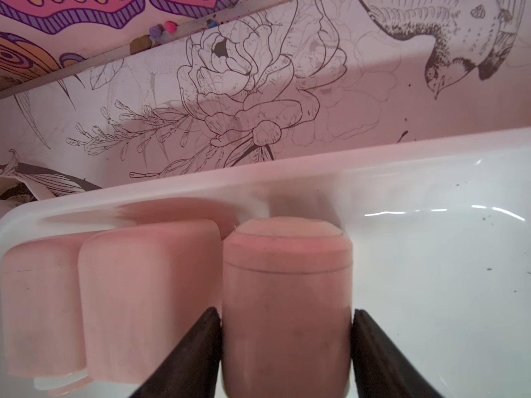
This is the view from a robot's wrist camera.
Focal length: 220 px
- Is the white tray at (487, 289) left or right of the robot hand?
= right
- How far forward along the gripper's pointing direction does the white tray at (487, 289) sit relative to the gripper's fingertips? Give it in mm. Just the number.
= 28
